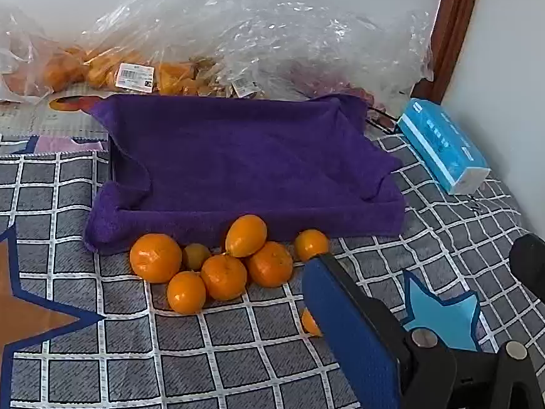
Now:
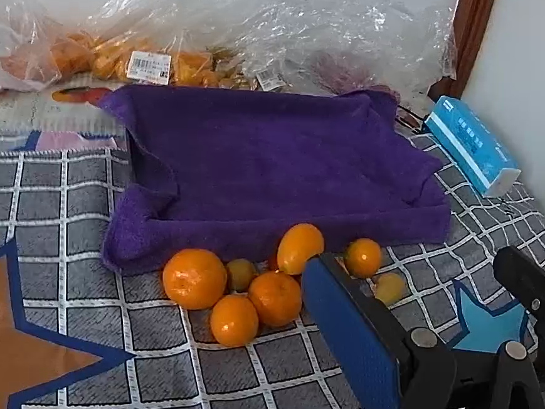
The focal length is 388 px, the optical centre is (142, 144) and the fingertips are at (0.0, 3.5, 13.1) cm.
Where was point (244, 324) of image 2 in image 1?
[193, 296]
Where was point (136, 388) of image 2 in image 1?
[103, 342]
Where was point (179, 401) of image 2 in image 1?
[136, 354]
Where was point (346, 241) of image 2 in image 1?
[296, 231]
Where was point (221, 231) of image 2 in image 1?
[182, 220]
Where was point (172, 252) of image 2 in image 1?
[137, 236]
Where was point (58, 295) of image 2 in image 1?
[47, 269]
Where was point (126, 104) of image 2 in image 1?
[110, 112]
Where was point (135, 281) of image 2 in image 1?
[110, 260]
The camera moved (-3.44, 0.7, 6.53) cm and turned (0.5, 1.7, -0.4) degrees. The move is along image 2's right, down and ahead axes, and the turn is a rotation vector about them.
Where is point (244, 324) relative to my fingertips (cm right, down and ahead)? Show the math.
Same point in image 1: (193, 296)
Lens distortion: too large to triangulate
Depth by eye ≈ 21.9 cm
Right of the camera ≈ 6.4 cm
Down from the camera ≈ 11.3 cm
From the fingertips = (right, down, depth) - fingertips = (6.4, 11.3, 21.9) - (0.0, 3.5, 13.1) = (6.4, 7.8, 8.8) cm
Between the fingers? no
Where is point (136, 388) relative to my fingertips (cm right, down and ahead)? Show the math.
Same point in image 1: (103, 342)
Lens distortion: too large to triangulate
Depth by eye ≈ 19.7 cm
Right of the camera ≈ -0.4 cm
Down from the camera ≈ 14.5 cm
From the fingertips = (right, down, depth) - fingertips = (-0.4, 14.5, 19.7) - (0.0, 3.5, 13.1) = (-0.4, 11.0, 6.6) cm
Between the fingers? no
